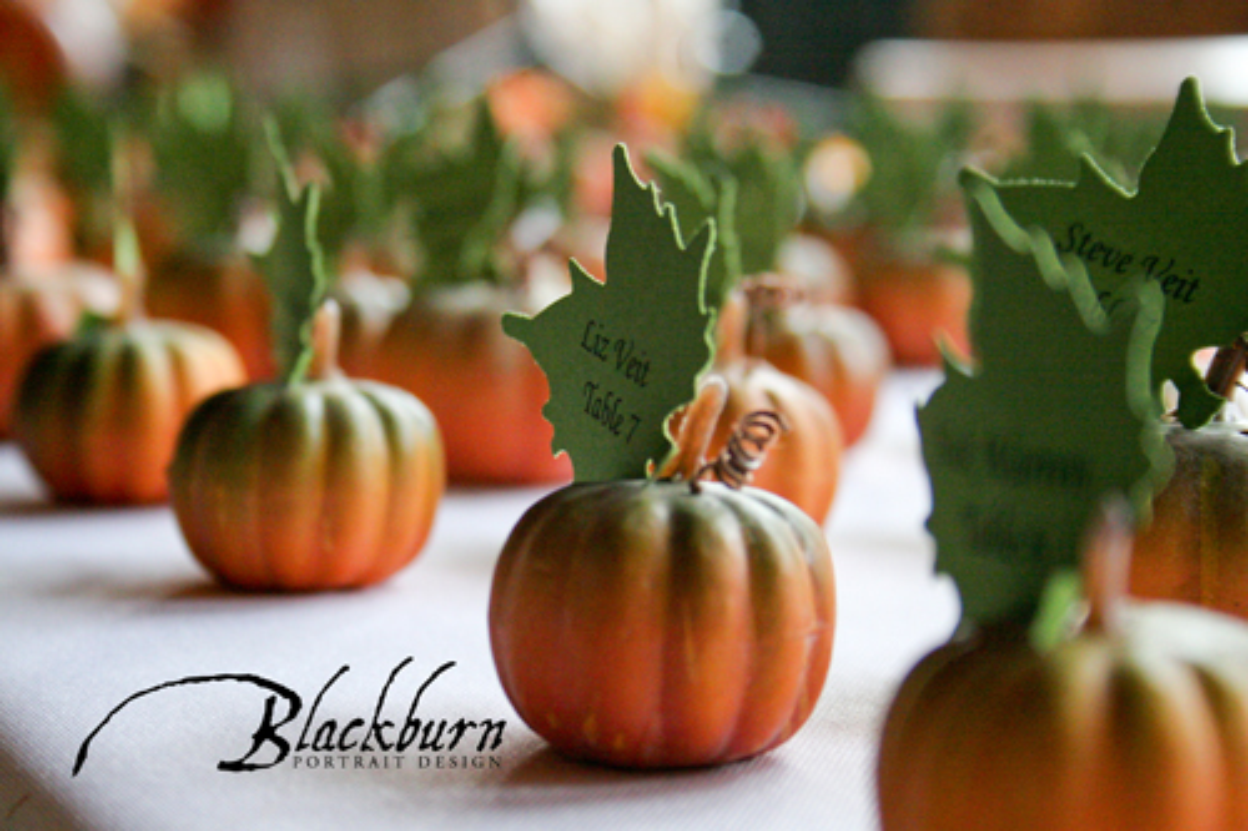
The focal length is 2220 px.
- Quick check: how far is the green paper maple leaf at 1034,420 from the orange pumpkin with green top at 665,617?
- ~9.6 cm
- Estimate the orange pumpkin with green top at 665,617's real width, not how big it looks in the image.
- ~7.3 cm
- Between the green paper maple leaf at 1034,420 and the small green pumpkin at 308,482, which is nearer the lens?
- the green paper maple leaf
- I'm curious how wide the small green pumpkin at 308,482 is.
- ~7.4 cm
